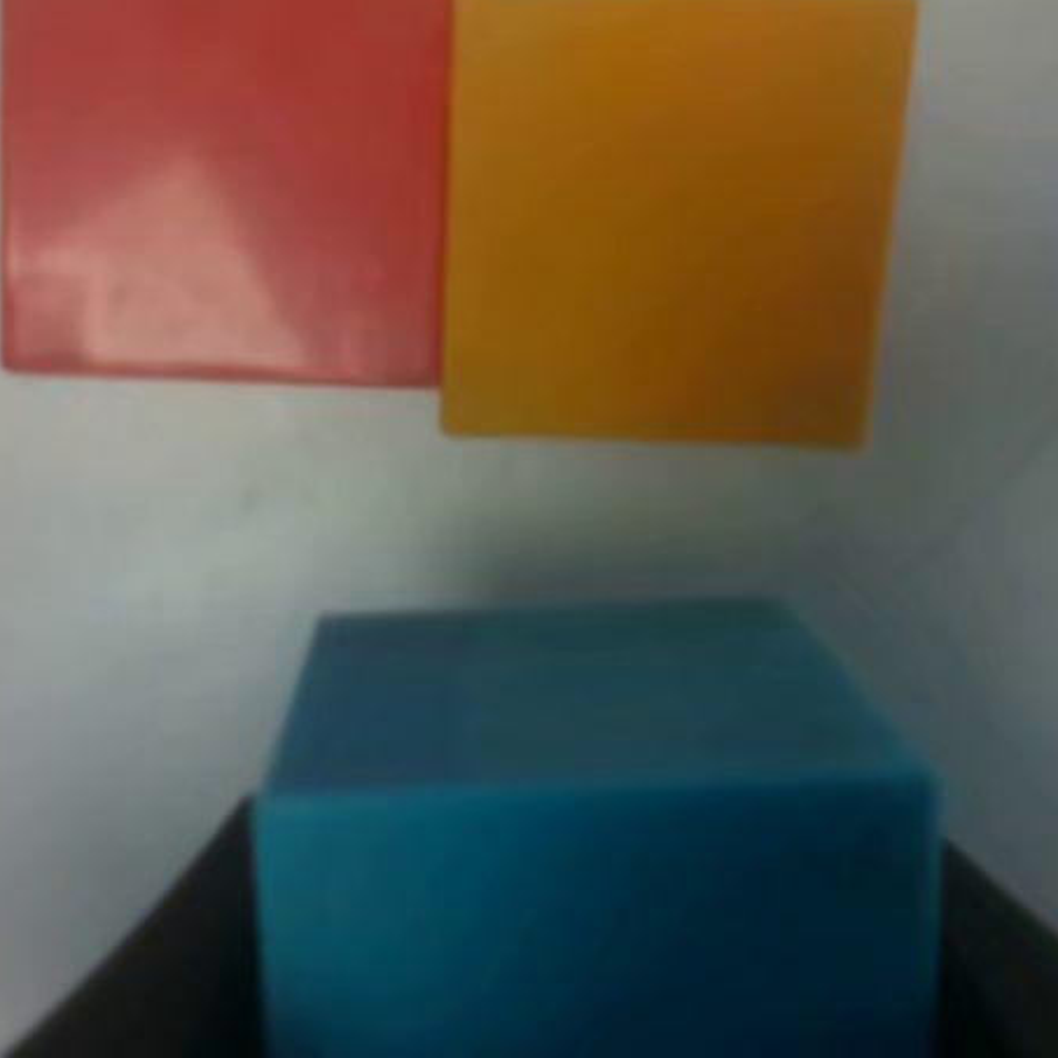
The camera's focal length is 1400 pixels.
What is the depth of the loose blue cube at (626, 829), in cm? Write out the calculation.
True size ≈ 4.6 cm
Opposite edges: (255, 829), (937, 829)
Apparent size = 937 − 255 = 682 px
Depth = focal length × true size ÷ apparent size = 1400 × 4.6 ÷ 682 = 9.4 cm
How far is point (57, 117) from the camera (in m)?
0.127
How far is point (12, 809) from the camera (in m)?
0.169
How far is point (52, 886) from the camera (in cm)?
16.9
